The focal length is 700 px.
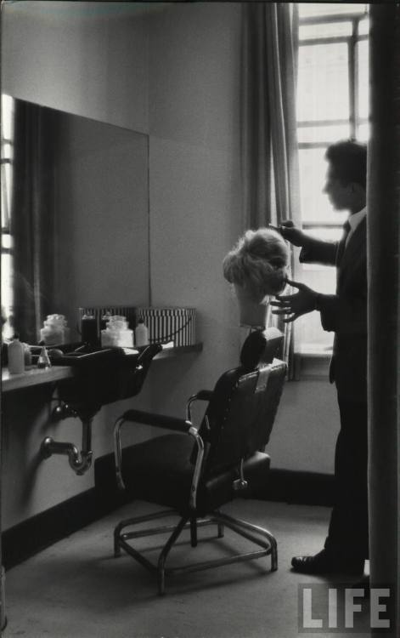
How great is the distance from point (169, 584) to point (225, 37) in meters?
2.64

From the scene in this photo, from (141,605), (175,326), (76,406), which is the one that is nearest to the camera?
(141,605)

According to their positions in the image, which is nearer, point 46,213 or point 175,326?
point 46,213

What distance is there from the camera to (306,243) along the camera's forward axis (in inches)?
116

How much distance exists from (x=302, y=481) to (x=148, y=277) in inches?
53.7

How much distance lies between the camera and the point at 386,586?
55.5 inches

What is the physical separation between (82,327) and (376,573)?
2.06 meters

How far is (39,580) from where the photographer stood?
2.69 meters

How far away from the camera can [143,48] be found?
362 cm

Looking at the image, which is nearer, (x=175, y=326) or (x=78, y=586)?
(x=78, y=586)

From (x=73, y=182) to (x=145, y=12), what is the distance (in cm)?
107

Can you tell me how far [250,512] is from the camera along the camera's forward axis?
342cm

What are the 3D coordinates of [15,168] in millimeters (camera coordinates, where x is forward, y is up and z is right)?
(2840, 612, -753)

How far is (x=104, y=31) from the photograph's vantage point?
3.42 m

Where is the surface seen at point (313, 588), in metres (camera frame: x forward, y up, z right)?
(2.62, -1.01, 0.43)

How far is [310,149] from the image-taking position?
3.51 m

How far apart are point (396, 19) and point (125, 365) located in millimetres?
1926

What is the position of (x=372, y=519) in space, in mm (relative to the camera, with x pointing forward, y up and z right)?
(1417, -408, 351)

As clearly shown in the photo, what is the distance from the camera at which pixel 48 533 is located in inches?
121

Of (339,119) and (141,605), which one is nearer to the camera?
(141,605)

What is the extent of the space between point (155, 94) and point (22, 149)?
1.10 m

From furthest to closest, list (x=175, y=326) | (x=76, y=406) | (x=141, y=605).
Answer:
1. (x=175, y=326)
2. (x=76, y=406)
3. (x=141, y=605)

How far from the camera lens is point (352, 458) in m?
2.66
